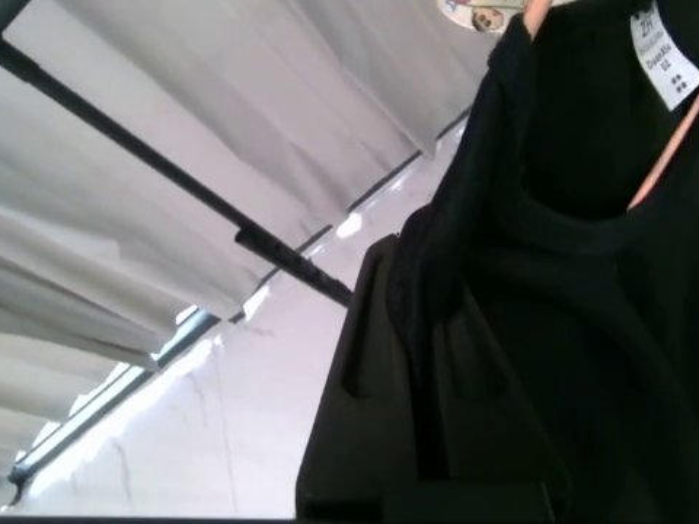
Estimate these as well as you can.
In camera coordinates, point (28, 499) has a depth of 209.2 centimeters.
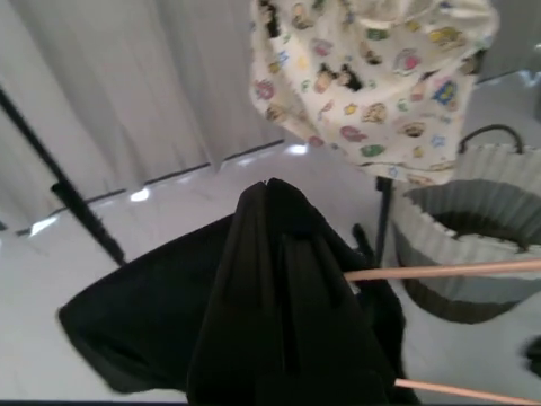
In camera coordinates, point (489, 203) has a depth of 114.7 centimeters.
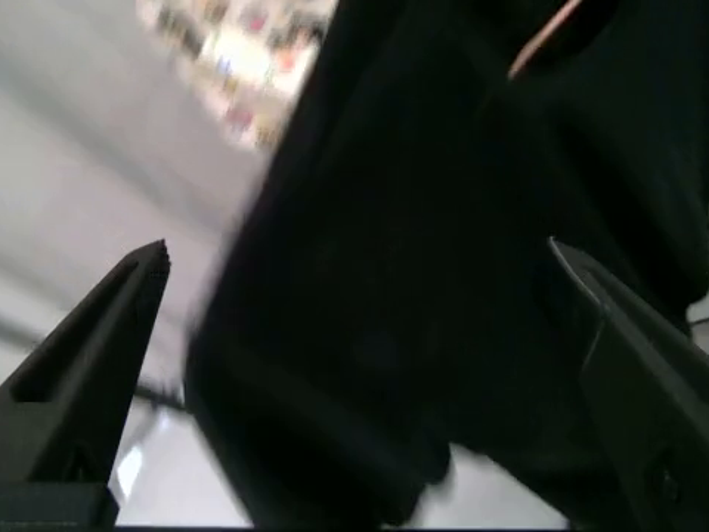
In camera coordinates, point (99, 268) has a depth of 133.2 centimeters.
